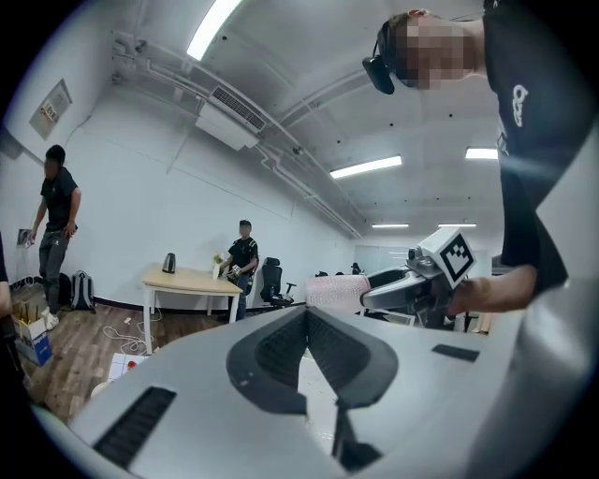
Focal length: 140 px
distance from camera to the point at (338, 291)? Answer in meters.

Around 0.20 meters.

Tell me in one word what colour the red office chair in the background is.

Black

Which is nearest the camera out of the spot at (284, 235) and the spot at (225, 299)?

The spot at (225, 299).

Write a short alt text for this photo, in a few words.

Fisheye view of people in a workroom

does the spot at (351, 270) sit closer to the lens than the spot at (302, 237) does

No.

Let me know the depth of the spot at (334, 259). Answer in meters.

Around 5.11 meters.

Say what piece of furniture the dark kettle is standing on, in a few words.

A light wooden table

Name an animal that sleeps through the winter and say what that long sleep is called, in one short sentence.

A hedgehog sleeps through the winter, which is called hibernation.

